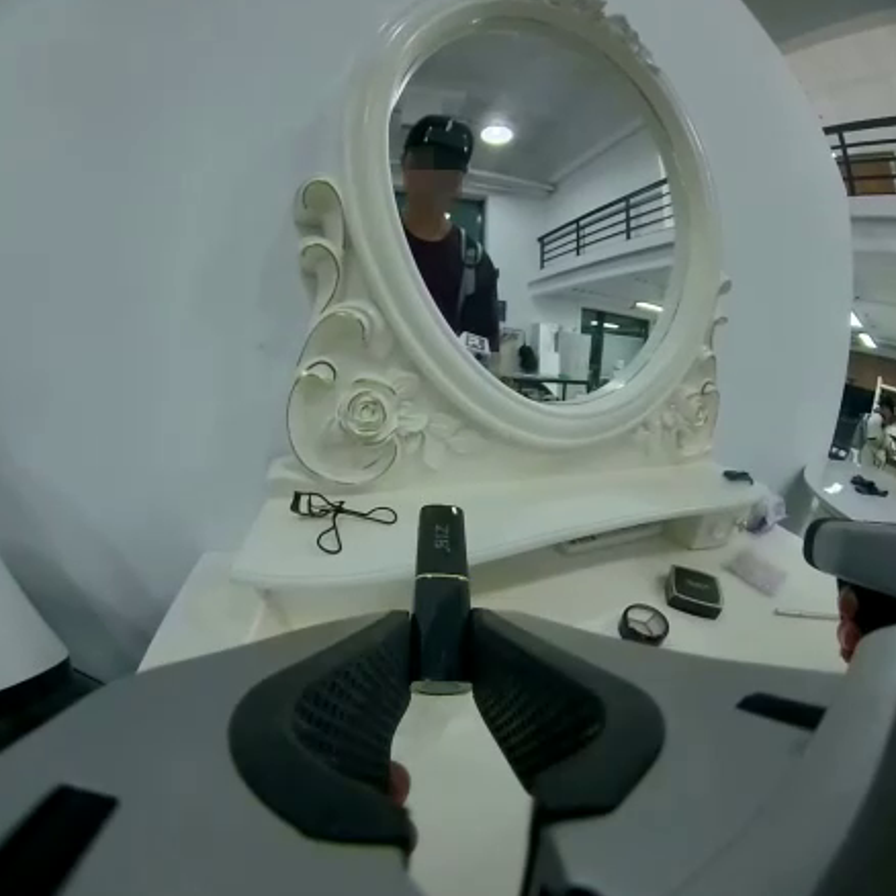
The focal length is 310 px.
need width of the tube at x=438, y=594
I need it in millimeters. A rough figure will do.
Maybe 20 millimetres.

